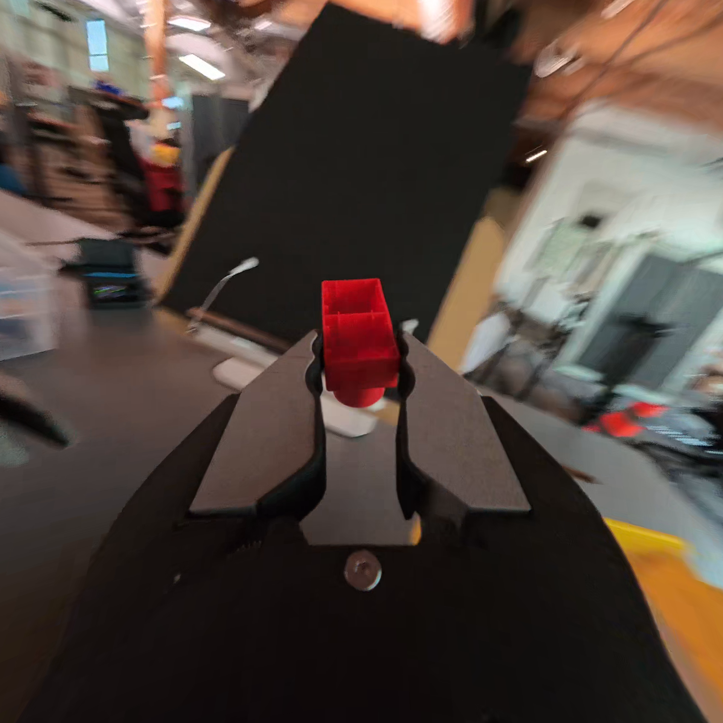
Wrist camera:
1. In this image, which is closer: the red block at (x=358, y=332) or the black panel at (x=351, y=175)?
That would be the red block.
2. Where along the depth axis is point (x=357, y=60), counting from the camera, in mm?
It's about 370 mm away.
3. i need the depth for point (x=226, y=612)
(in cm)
About 4.5 cm from the camera.
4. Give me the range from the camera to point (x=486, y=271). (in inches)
Estimated at 12.5 in.
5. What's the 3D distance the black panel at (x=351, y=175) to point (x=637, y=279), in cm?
They're about 62.6 cm apart.
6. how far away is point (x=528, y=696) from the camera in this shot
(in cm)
3.8 cm from the camera.
